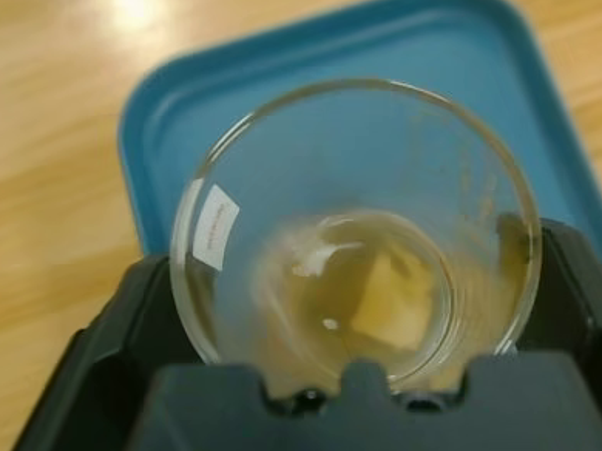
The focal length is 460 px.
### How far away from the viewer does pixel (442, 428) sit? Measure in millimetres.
47 mm

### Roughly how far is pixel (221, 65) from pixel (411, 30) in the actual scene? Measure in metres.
0.08 m

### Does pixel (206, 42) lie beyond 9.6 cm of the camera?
Yes

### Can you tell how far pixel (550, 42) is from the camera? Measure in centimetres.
19 cm

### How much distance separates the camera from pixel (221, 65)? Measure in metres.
0.20 m

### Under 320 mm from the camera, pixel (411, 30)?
Yes

